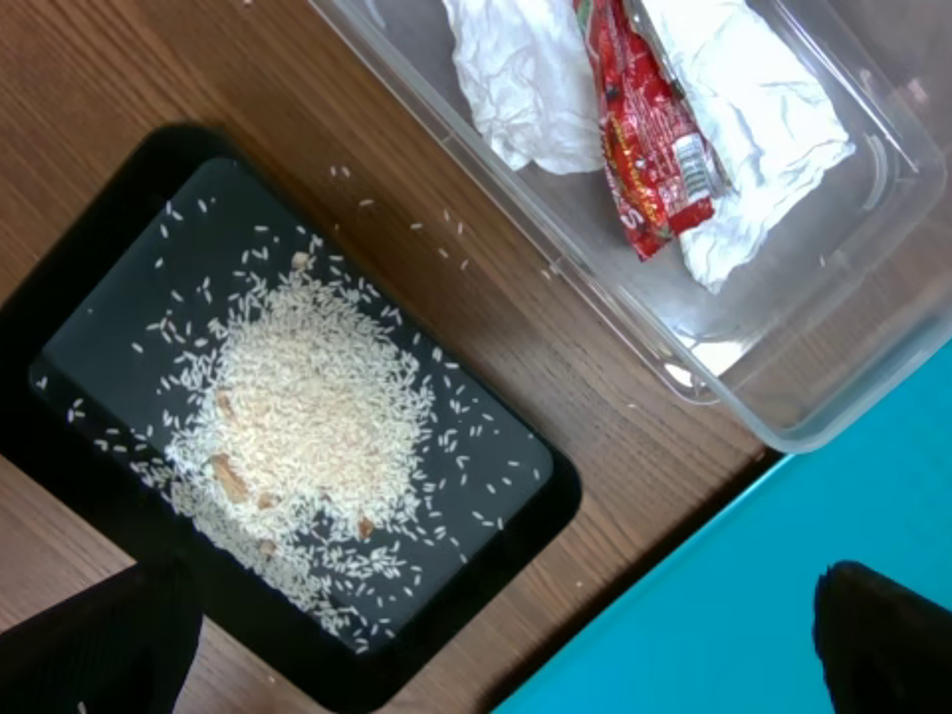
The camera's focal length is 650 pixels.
gripper to the red wrapper located at (661,169) move?? left right up down fwd back
Measure in mm. Format: JSON Positive means right and down and forward.
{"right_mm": 74, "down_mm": -16, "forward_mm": 256}

What distance is the black tray located at (48,357) from the robot's fingertips? Measure in mm. Format: JSON
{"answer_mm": 349}

